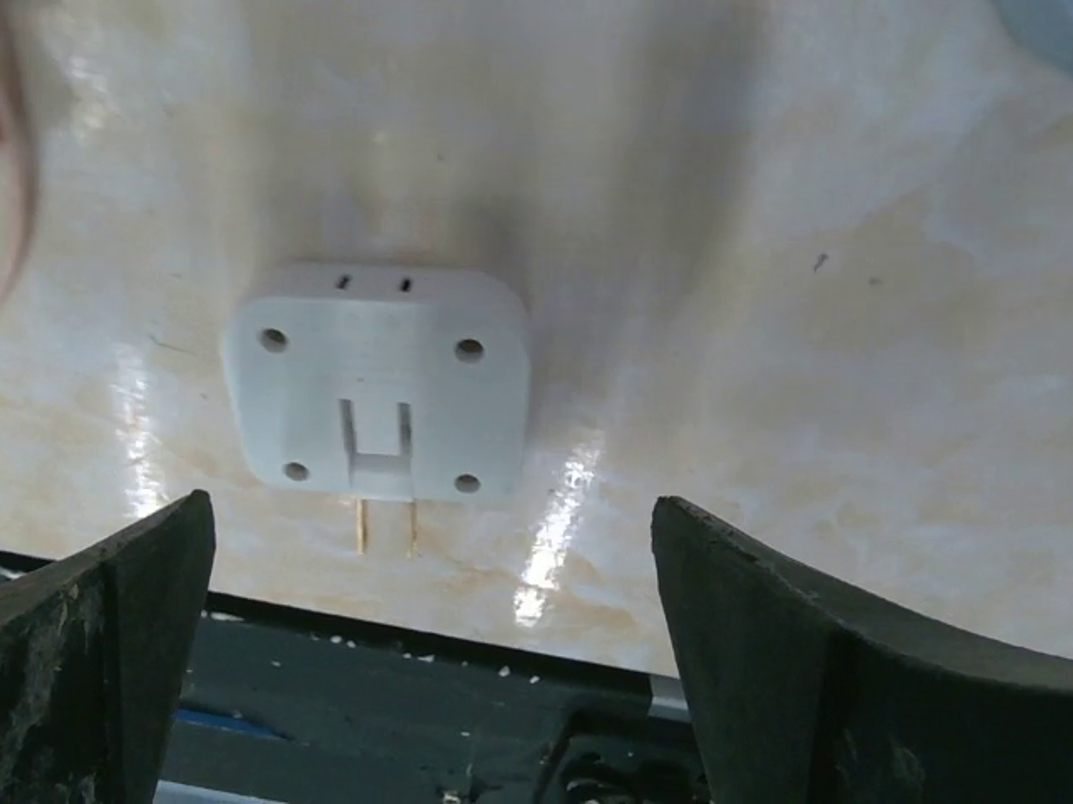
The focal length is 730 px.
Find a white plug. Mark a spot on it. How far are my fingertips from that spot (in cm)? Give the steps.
Where the fingertips would meet: at (431, 507), depth ≈ 14.9 cm
White plug: at (374, 352), depth ≈ 14.8 cm
Forward = object depth - fingertip depth = 14.8 - 14.9 = -0.1 cm
Right of the fingertips ≈ -1.2 cm
Down from the fingertips ≈ -3.2 cm
Total distance = √(forward² + right² + down²) = √((-0.1)² + (-1.2)² + (-3.2)²) = 3.4 cm
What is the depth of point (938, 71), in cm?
12.0
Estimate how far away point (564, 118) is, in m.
0.13
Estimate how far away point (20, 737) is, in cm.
8.0
